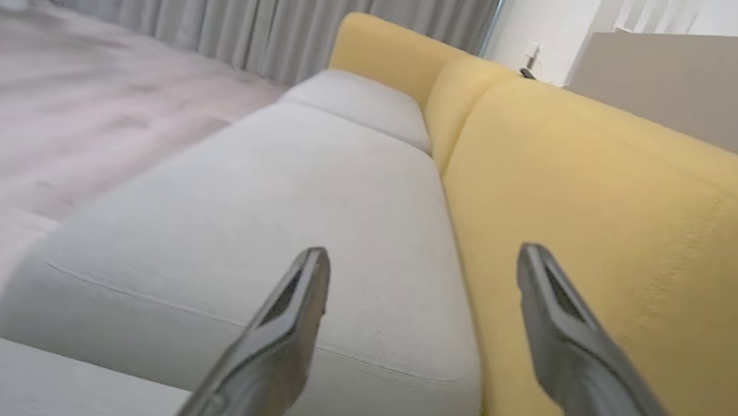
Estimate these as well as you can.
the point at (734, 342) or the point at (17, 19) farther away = The point at (17, 19)
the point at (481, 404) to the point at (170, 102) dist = 208.8 cm
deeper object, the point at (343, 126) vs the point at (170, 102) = The point at (170, 102)
